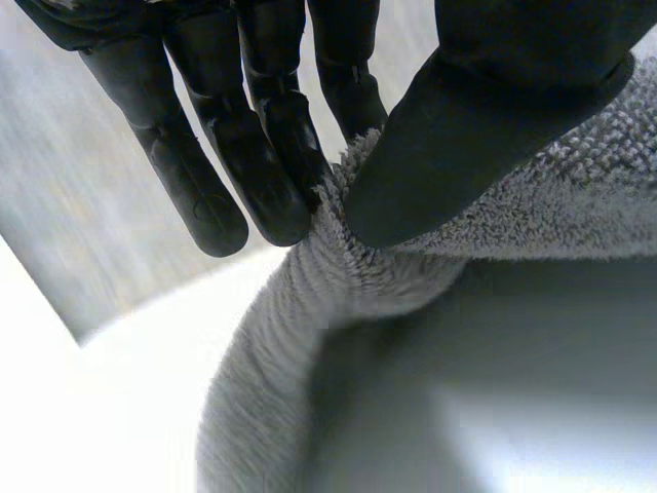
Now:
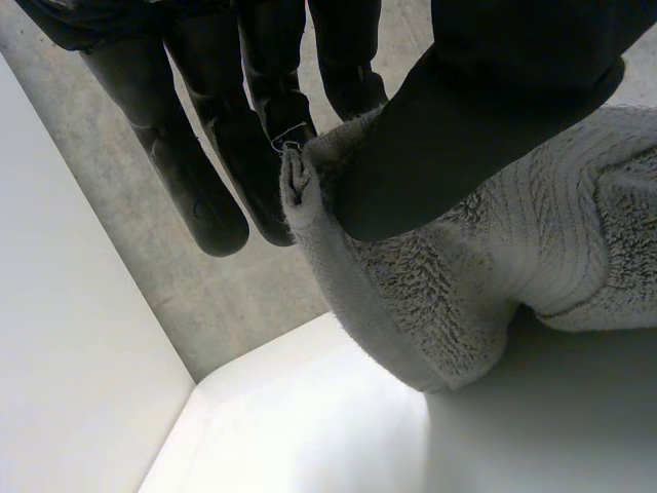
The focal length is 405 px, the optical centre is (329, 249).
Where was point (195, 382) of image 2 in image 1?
[80, 343]
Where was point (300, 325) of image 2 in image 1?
[191, 285]
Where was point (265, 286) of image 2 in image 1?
[154, 245]
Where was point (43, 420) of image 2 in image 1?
out of view
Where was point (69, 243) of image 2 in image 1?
out of view
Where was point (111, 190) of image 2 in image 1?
out of view
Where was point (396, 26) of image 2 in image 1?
out of view
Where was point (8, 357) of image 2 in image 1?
out of view
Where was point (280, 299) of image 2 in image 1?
[171, 259]
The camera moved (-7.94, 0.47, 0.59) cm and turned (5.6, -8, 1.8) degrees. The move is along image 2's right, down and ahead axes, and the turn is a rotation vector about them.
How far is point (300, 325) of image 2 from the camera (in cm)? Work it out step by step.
Match in image 1: (191, 285)
Lens distortion: small
Without the rotation = (191, 285) rotated by (-5.6, 8, -1.8) degrees = (252, 327)
Disparity in x = 252 − 300 = -48 px
Pixels from centre = 252 − 329 = -77 px
Depth = (focal length × move right − pixels from centre × move ahead) ÷ disparity = (405 × (-7.94) − (-77) × 0.59) ÷ (-48) = (-3215.7 − (-45.43)) ÷ (-48) = -3170.27 ÷ (-48) = 66.0 cm
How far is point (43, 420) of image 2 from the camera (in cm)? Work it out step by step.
Match in image 1: out of view, so can't triangulate
Estimated depth ≈ 35.1 cm
